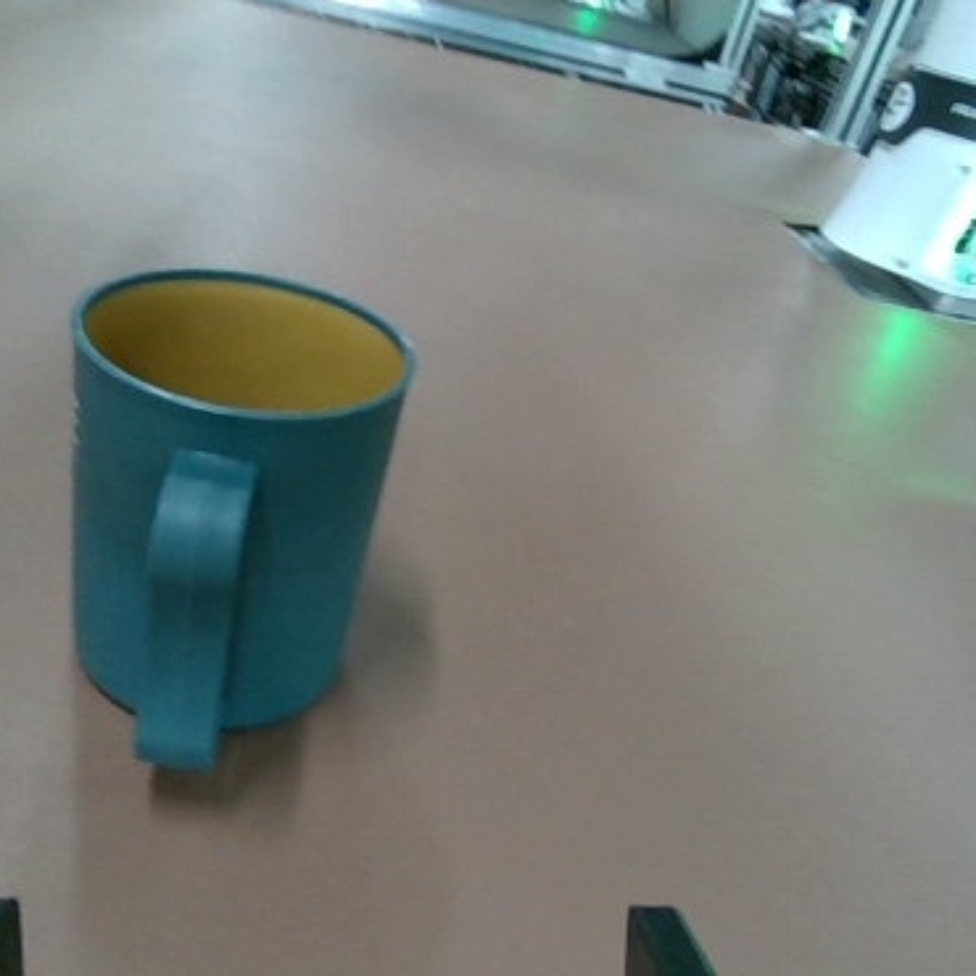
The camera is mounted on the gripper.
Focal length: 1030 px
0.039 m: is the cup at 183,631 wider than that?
yes
